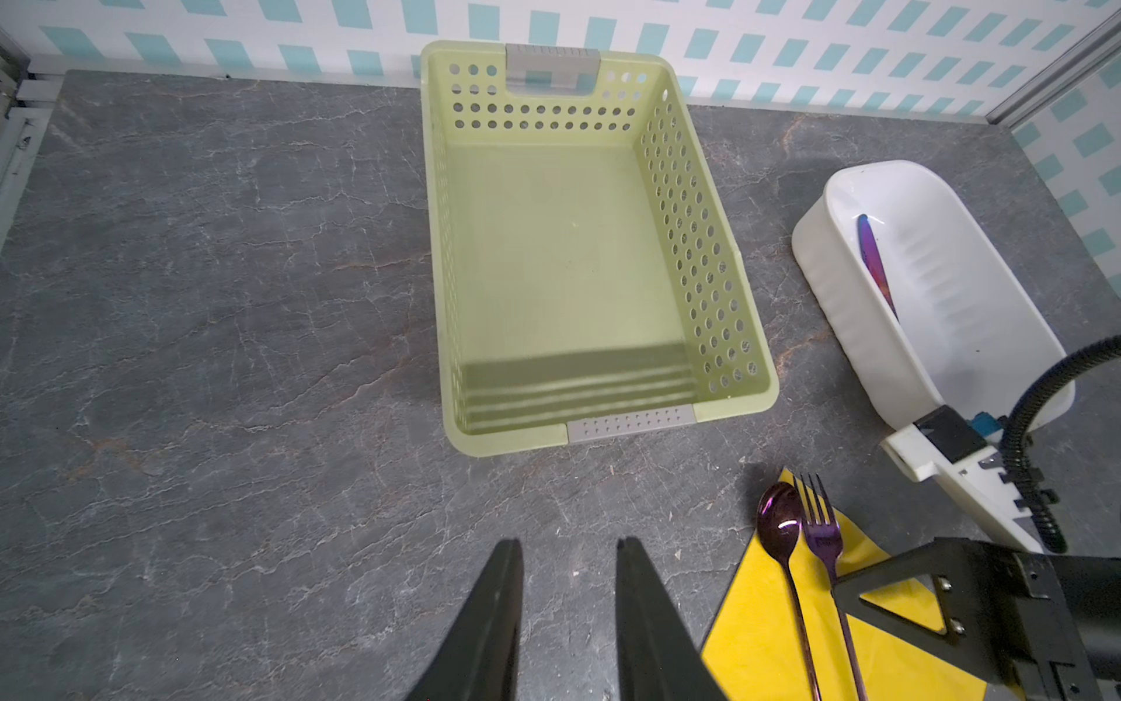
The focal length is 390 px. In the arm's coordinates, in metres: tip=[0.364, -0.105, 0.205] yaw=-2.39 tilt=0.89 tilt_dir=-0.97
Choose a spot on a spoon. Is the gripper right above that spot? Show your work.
Spoon: at (780, 505)
Where the gripper would land: (513, 536)
Gap right in the picture: about 0.198 m
Gap up in the picture: about 0.017 m
Picture right, in the arm's axes = (cos(yaw), sin(yaw)) = (cos(-2.39), sin(-2.39)) = (-0.731, -0.683)
Picture up, in the arm's axes = (-sin(yaw), cos(yaw)) = (0.683, -0.731)
Move = gap right * picture right + gap up * picture up = 0.198 * (-0.731, -0.683) + 0.017 * (0.683, -0.731) = (-0.133, -0.148) m
New position = tip + move = (0.364, -0.105) + (-0.133, -0.148) = (0.231, -0.253) m
Distance to move = sqrt((-0.133)^2 + (-0.148)^2) = 0.199 m
Lined up (within 0.02 m)? 0.199 >= 0.02, so no
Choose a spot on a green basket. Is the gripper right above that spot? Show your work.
Green basket: at (601, 329)
Where the gripper would land: (513, 536)
Gap right in the picture: about 0.068 m
Gap up in the picture: about 0.147 m
Picture right, in the arm's axes = (cos(yaw), sin(yaw)) = (cos(-2.39), sin(-2.39)) = (-0.731, -0.683)
Picture up, in the arm's axes = (-sin(yaw), cos(yaw)) = (0.683, -0.731)
Move = gap right * picture right + gap up * picture up = 0.068 * (-0.731, -0.683) + 0.147 * (0.683, -0.731) = (0.051, -0.154) m
New position = tip + move = (0.364, -0.105) + (0.051, -0.154) = (0.415, -0.259) m
Distance to move = sqrt(0.051^2 + (-0.154)^2) = 0.162 m
Lined up (within 0.02 m)? 0.162 >= 0.02, so no
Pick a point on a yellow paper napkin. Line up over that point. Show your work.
Yellow paper napkin: at (753, 651)
Where the gripper would land: (513, 536)
Gap right in the picture: about 0.169 m
Gap up in the picture: about -0.071 m
Picture right, in the arm's axes = (cos(yaw), sin(yaw)) = (cos(-2.39), sin(-2.39)) = (-0.731, -0.683)
Picture up, in the arm's axes = (-sin(yaw), cos(yaw)) = (0.683, -0.731)
Move = gap right * picture right + gap up * picture up = 0.169 * (-0.731, -0.683) + (-0.071) * (0.683, -0.731) = (-0.172, -0.064) m
New position = tip + move = (0.364, -0.105) + (-0.172, -0.064) = (0.192, -0.169) m
Distance to move = sqrt((-0.172)^2 + (-0.064)^2) = 0.184 m
Lined up already (within 0.02 m)? 0.184 >= 0.02, so no
